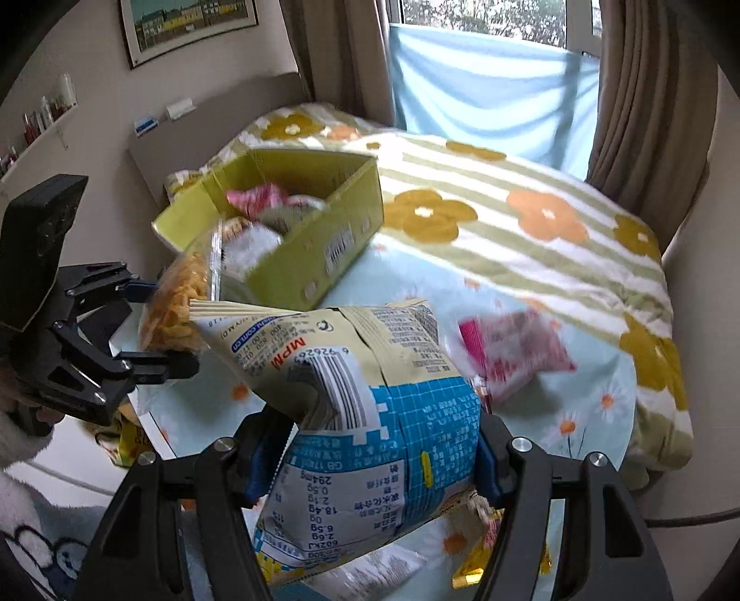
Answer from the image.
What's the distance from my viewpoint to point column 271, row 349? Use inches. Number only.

3

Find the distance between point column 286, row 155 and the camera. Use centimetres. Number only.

42

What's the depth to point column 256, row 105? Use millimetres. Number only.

1113

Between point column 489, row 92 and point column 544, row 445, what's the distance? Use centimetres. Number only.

147

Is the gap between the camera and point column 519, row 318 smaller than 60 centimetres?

yes

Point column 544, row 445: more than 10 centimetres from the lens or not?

yes

